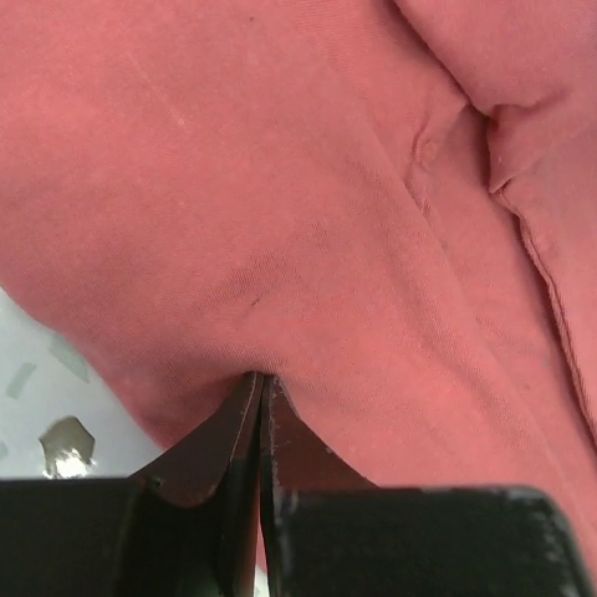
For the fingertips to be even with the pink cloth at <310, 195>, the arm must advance 36 millimetres.
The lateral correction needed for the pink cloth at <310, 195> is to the right.
